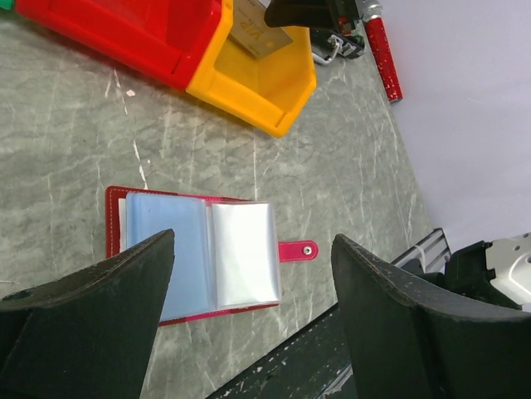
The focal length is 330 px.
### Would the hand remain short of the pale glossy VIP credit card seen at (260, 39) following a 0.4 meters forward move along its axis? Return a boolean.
False

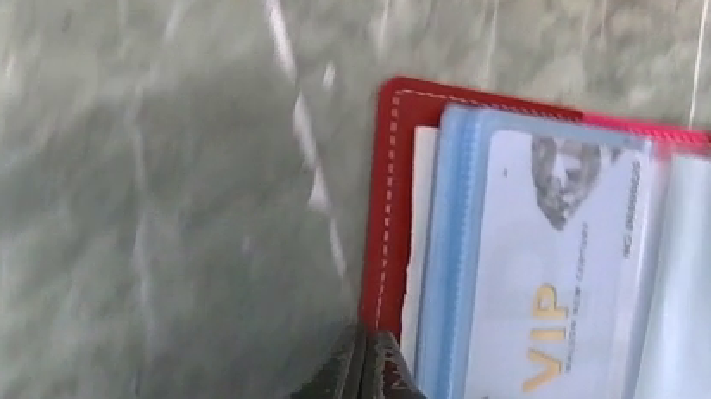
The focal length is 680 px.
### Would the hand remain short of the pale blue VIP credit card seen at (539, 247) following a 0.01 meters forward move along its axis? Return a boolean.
True

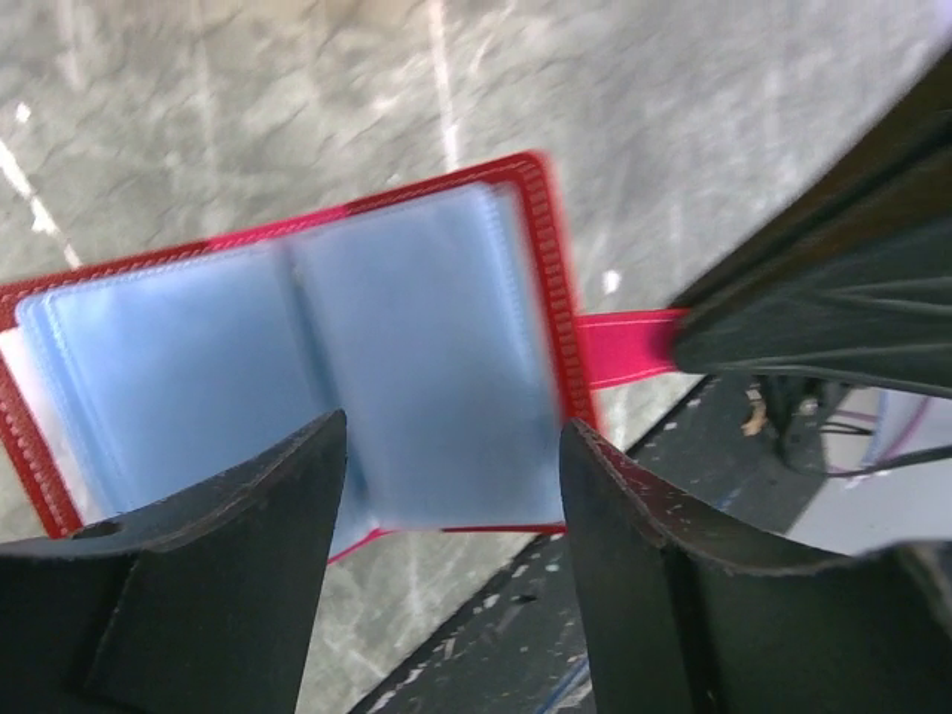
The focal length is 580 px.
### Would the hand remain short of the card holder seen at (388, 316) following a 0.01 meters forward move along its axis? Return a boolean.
True

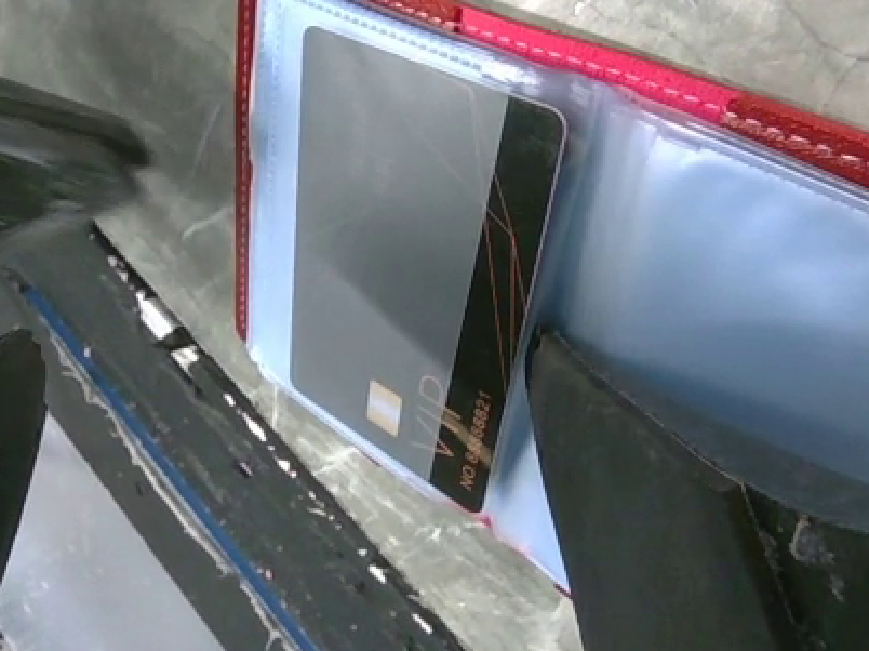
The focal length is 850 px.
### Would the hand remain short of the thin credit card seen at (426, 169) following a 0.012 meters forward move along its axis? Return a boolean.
True

